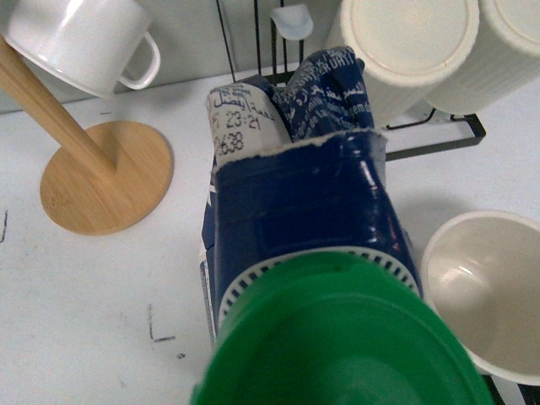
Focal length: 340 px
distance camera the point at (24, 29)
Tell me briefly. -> Looks like 20.1 cm.
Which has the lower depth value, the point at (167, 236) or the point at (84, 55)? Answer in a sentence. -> I'd say the point at (84, 55).
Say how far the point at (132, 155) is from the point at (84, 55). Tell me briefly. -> Best guess: 12.9 cm.
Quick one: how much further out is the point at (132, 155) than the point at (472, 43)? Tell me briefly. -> Just about 15.0 cm.
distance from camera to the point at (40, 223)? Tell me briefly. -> Depth: 32.2 cm.
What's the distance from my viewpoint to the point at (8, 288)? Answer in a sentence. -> The depth is 29.4 cm.
